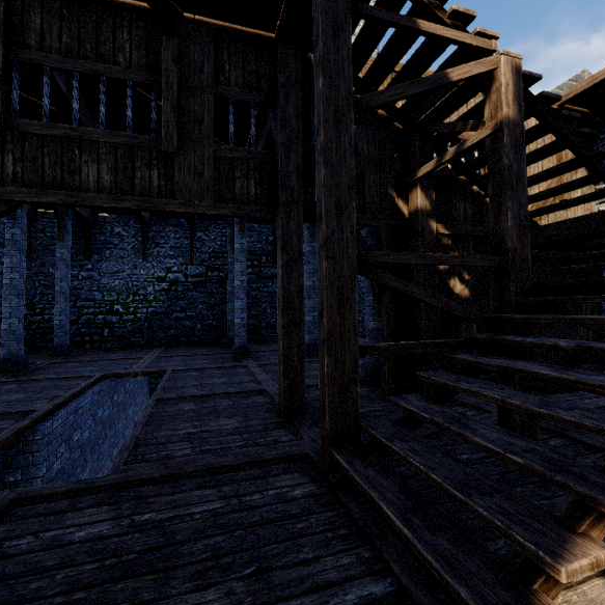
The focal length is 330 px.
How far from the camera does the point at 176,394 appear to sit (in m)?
6.34

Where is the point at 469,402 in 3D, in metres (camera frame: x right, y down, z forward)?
(2.74, 1.63, 5.44)

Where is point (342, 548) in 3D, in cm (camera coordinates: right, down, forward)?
(27, 165, 229)

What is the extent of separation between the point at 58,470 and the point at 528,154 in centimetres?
919

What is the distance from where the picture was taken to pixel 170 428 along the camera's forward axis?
4.67m

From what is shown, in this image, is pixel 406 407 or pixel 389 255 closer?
pixel 406 407

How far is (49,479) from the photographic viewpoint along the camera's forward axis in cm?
550

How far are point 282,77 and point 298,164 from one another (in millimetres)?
1334

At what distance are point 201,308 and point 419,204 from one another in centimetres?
1262

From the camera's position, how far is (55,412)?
5.90 meters

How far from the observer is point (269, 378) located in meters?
7.65

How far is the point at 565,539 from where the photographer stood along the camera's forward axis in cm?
157

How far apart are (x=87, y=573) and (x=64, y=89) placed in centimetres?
714

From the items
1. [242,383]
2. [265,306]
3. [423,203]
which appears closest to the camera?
[423,203]

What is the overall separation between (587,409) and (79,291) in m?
17.2

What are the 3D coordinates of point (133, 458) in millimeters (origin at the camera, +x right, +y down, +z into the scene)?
(-1856, 1703, 3763)

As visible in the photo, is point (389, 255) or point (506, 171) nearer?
point (389, 255)

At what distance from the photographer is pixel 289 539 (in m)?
2.41

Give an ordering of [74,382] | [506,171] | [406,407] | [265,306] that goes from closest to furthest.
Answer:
[406,407], [506,171], [74,382], [265,306]

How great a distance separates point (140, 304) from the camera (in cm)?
1544

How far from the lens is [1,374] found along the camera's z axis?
8965 millimetres

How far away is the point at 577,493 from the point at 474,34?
15.5 ft

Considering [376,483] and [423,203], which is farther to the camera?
[423,203]
